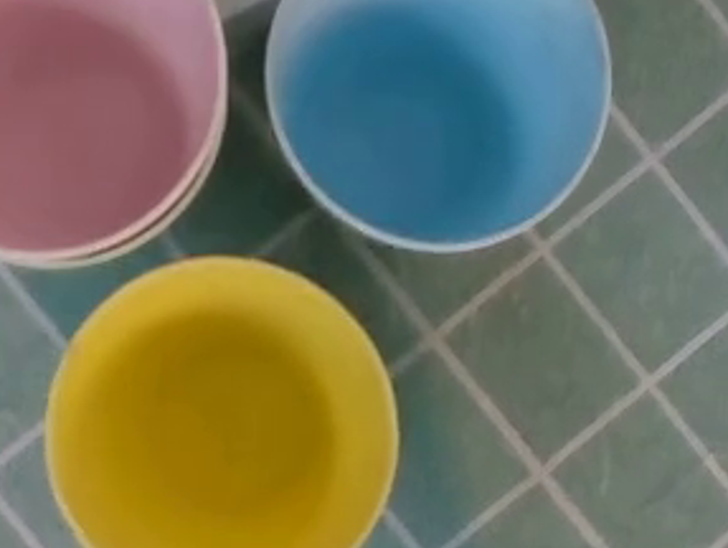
**Question:** Find the depth of pixel (265, 227). (Unit: centimetres) Number only.
**Answer:** 41.8

**Question:** Which of pixel (178, 391) and pixel (384, 455) is the camera farther from?
**Answer:** pixel (178, 391)

**Question:** Range to pixel (660, 346) (centimetres)? Number only.
**Answer:** 42.5

**Question:** Work out how far pixel (178, 391) is from pixel (407, 41). (Unit: centimetres) Number only.
**Answer:** 11.1

**Question:** what depth is pixel (587, 178) at
(Unit: centimetres) Number only.
**Answer:** 42.7

**Question:** Depth estimate for pixel (407, 41), please. (Unit: centimetres) Number only.
**Answer:** 41.1

